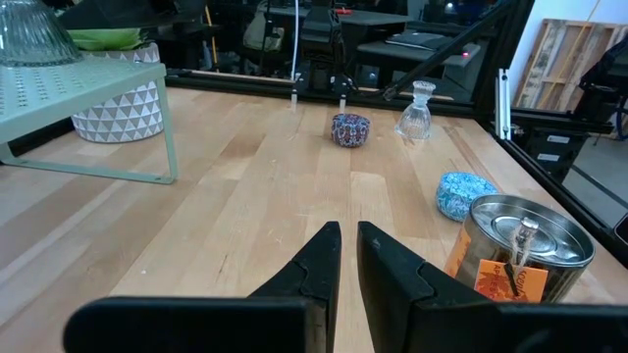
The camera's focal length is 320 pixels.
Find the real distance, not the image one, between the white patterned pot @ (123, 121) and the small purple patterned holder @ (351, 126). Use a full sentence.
From the white patterned pot @ (123, 121) to the small purple patterned holder @ (351, 126) it is 33.9 centimetres.
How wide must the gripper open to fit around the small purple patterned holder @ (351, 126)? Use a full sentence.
The width across the small purple patterned holder @ (351, 126) works out to 6.0 centimetres.
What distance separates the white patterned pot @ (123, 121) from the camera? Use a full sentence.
The distance from the camera to the white patterned pot @ (123, 121) is 45.5 centimetres.
